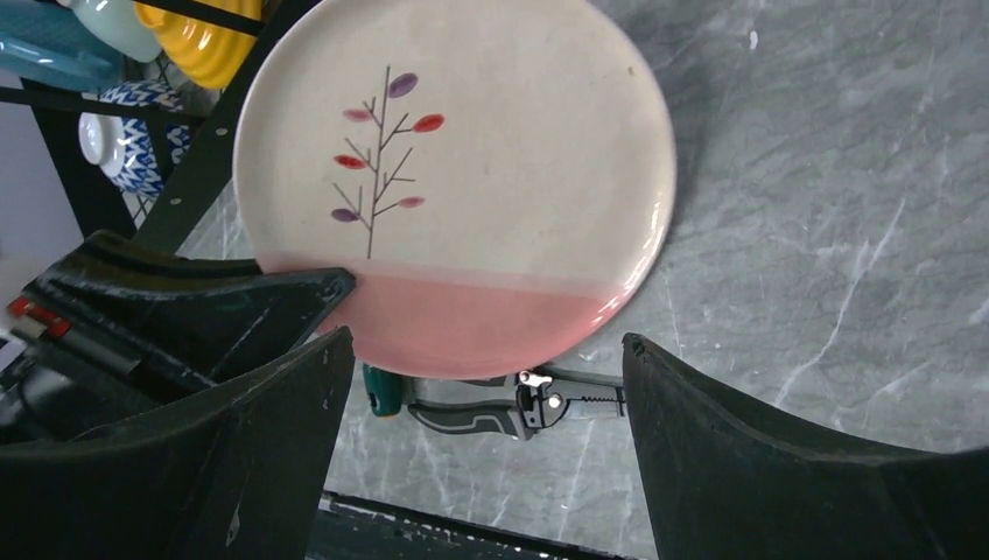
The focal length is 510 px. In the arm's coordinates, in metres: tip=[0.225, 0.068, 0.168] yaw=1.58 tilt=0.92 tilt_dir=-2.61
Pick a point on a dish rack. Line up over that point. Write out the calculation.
Dish rack: pixel (155, 222)
Spot straight below the gripper: (651, 285)
Gap right in the picture ≈ -0.429 m
Gap up in the picture ≈ 0.034 m
Picture right, in the arm's axes = (cos(yaw), sin(yaw)) = (cos(1.58), sin(1.58)) = (-0.009, 1.000)
Picture up, in the arm's axes = (-sin(yaw), cos(yaw)) = (-1.000, -0.009)
Move = gap right * picture right + gap up * picture up = -0.429 * (-0.009, 1.000) + 0.034 * (-1.000, -0.009) = (-0.030, -0.429) m
Goal = tip + move = (0.225, 0.068) + (-0.030, -0.429) = (0.195, -0.361) m
Length of the move = sqrt((-0.030)^2 + (-0.429)^2) = 0.430 m
Lined up before moving (within 0.02 m)? 0.430 >= 0.02, so no
